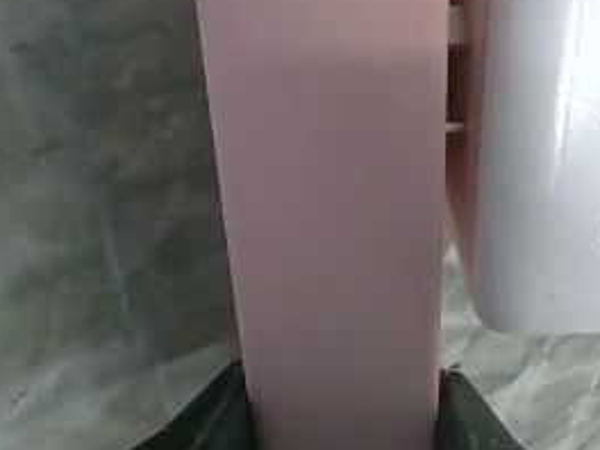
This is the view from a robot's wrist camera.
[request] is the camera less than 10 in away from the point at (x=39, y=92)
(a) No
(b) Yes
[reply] b
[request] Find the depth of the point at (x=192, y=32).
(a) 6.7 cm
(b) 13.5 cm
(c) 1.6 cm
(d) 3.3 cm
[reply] b
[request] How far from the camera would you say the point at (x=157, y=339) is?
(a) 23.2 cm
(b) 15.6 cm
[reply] b
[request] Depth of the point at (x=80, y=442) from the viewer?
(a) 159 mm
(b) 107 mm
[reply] a
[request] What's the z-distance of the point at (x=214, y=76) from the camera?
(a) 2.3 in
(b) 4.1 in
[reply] b
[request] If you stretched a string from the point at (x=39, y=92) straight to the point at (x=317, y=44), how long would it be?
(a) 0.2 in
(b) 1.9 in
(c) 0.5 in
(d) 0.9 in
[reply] b
